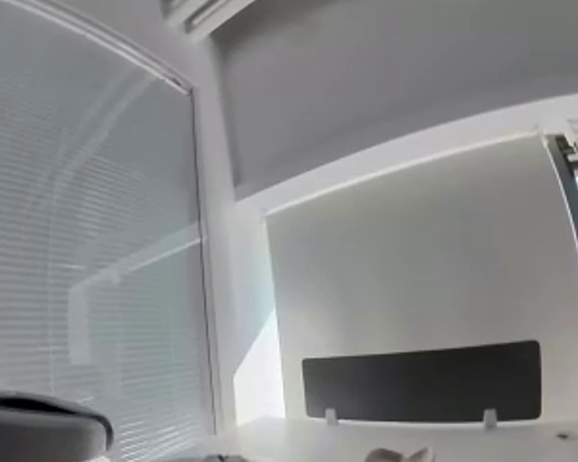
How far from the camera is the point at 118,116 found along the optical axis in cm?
97.4

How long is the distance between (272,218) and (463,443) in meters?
1.203

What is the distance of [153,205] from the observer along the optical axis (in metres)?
0.979

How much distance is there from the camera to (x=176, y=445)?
2.309 feet

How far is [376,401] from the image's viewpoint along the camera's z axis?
866 mm

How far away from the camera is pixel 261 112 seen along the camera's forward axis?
1535 mm

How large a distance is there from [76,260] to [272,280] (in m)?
0.900

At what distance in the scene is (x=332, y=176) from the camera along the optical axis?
4.304ft

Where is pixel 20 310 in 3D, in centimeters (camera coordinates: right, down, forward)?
(-63.7, 15.7, 49.1)

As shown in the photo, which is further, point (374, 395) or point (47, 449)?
point (374, 395)

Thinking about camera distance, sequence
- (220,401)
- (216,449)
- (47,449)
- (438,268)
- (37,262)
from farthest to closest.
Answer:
(438,268) → (220,401) → (216,449) → (37,262) → (47,449)

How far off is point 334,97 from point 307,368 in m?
1.165

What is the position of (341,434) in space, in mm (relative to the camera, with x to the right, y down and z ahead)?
(202, 639, 802)

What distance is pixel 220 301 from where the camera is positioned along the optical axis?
43.59 inches

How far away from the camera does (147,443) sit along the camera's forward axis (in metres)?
0.628

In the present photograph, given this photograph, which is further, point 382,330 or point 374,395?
point 382,330

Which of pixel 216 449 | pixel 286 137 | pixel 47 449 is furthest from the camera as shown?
pixel 286 137

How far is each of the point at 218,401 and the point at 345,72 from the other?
1.516 metres

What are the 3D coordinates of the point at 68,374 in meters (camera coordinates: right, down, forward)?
(-0.551, 0.340, 0.530)

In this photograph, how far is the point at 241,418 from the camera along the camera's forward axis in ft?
3.216

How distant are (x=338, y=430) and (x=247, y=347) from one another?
1.671 ft

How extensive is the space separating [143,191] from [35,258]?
0.458m

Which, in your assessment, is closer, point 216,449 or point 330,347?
point 216,449
